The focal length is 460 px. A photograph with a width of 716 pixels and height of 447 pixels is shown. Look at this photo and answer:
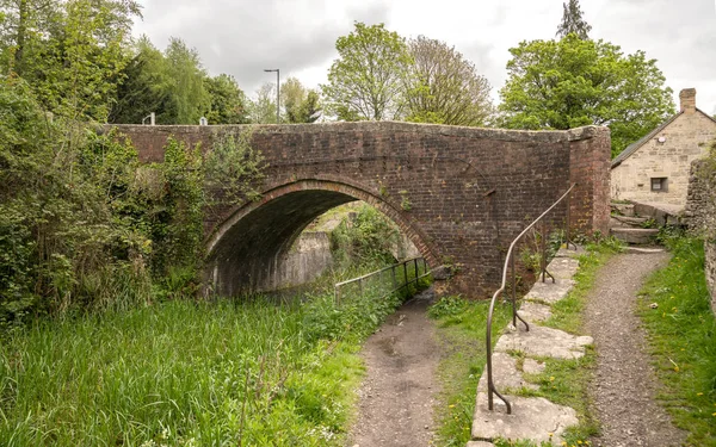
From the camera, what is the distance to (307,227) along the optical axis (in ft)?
56.7

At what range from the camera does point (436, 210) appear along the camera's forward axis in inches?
375

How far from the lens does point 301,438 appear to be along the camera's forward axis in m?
4.05

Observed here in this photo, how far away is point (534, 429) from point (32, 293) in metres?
7.76

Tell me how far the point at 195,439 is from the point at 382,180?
690 cm

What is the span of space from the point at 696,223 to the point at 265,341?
696 cm

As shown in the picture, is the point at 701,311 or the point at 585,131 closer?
the point at 701,311

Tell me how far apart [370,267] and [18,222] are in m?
8.21

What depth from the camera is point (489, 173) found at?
898 cm

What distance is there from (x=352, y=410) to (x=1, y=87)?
23.4 ft

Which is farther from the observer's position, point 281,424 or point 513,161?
point 513,161

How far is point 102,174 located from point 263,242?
569 centimetres

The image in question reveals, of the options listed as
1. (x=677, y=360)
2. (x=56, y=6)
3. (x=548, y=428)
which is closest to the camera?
(x=548, y=428)

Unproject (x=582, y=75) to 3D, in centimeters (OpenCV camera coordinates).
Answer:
(1037, -682, 2106)

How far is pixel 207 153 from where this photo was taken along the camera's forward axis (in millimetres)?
11266

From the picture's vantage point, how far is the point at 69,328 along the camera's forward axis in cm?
705

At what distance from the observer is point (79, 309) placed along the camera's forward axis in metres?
7.88

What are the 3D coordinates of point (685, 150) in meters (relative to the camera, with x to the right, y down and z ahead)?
(11.37, -2.53, 15.86)

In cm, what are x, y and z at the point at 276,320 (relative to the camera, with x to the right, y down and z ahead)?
(-146, 172, 814)

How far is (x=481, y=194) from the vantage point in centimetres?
912

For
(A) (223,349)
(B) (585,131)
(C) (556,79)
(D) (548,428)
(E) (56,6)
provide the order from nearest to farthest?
(D) (548,428) < (A) (223,349) < (B) (585,131) < (E) (56,6) < (C) (556,79)

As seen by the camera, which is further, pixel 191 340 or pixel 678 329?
pixel 191 340

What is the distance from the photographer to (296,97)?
39.9 metres
